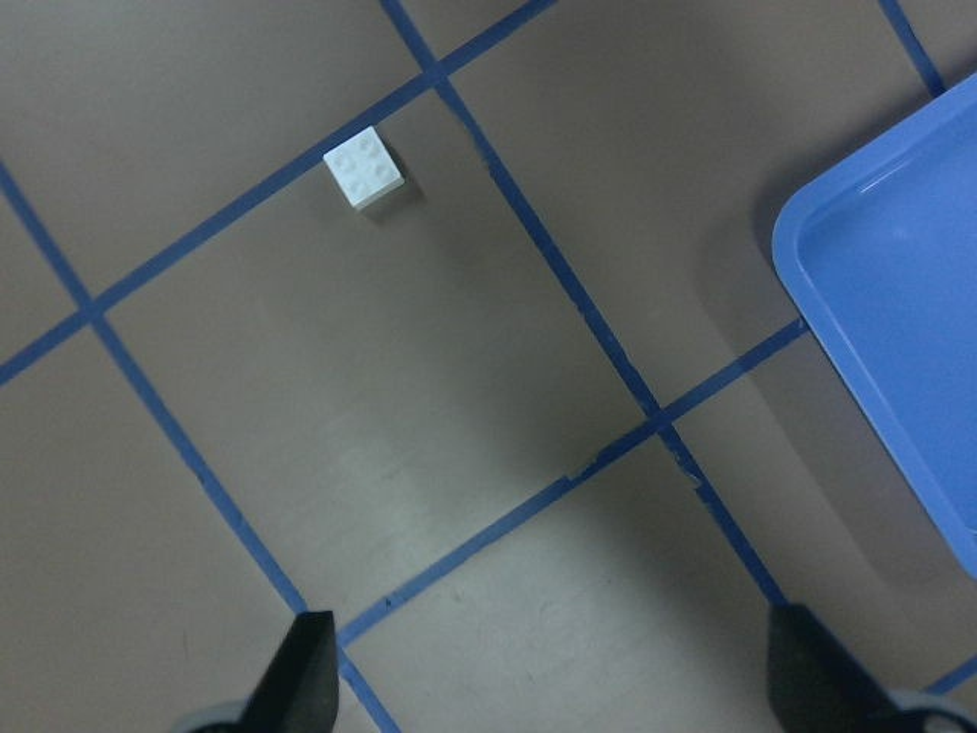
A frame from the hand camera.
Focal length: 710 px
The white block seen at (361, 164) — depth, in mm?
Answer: 383 millimetres
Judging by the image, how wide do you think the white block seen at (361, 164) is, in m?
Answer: 0.032 metres
